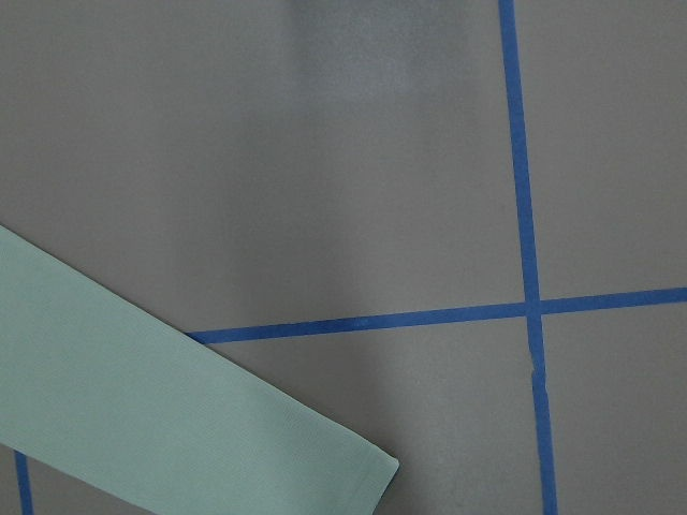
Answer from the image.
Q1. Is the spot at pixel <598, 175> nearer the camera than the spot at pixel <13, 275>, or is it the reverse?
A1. the spot at pixel <598, 175>

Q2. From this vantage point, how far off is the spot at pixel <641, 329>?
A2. 34cm

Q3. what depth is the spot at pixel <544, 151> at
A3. 34cm

